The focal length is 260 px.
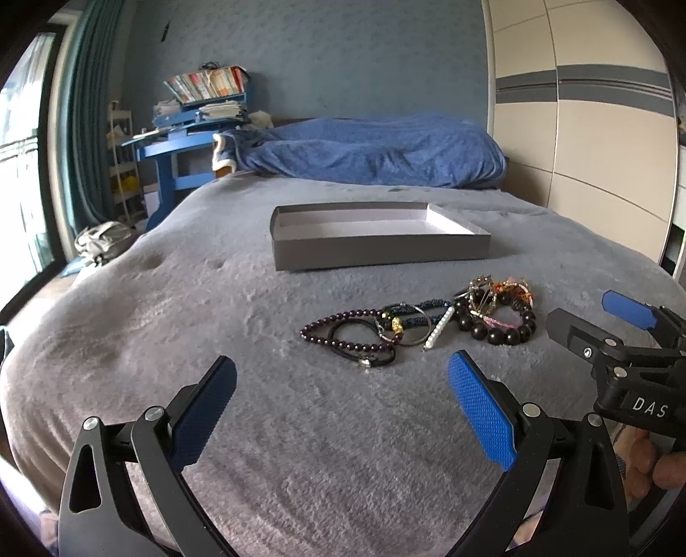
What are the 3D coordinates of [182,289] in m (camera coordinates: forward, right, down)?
(0.250, -0.175, 0.007)

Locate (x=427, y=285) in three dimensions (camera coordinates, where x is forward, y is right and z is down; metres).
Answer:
(0.269, 0.088, 0.003)

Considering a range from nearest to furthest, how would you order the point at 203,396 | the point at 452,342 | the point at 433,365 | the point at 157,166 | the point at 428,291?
1. the point at 203,396
2. the point at 433,365
3. the point at 452,342
4. the point at 428,291
5. the point at 157,166

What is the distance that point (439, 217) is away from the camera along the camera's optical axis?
45.3 cm

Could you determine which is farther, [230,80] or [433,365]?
[230,80]

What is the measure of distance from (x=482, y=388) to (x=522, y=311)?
179 millimetres

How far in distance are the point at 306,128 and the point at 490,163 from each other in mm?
960

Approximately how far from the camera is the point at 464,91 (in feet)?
5.124

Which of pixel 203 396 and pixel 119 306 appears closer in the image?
pixel 203 396

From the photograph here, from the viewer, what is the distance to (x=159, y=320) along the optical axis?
19.9 cm

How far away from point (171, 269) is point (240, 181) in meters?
0.681

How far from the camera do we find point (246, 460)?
0.103 m

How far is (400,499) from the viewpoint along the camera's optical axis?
0.088m

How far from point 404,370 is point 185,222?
1.574 ft

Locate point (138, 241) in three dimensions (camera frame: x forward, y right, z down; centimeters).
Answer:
(37.1, -37.5, -7.7)

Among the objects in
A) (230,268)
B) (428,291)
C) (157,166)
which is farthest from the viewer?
(157,166)

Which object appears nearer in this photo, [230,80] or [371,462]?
[371,462]

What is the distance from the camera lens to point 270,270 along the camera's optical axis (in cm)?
29.7

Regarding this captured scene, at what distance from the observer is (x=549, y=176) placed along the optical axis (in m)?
1.209

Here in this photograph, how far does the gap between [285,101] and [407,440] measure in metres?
2.040

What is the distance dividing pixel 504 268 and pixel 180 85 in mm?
2122

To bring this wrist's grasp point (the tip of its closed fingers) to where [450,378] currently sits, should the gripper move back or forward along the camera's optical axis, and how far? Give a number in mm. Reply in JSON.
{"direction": "back", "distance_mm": 22}

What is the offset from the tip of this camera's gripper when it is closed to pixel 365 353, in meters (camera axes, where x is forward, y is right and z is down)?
(0.049, 0.015, 0.014)

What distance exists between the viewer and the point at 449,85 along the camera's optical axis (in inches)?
60.55

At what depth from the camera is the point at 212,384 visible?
3.27 inches

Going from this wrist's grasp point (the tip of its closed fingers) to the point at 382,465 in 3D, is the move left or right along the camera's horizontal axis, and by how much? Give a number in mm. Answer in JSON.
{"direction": "right", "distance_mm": 19}

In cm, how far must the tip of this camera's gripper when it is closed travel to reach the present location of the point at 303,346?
6.2
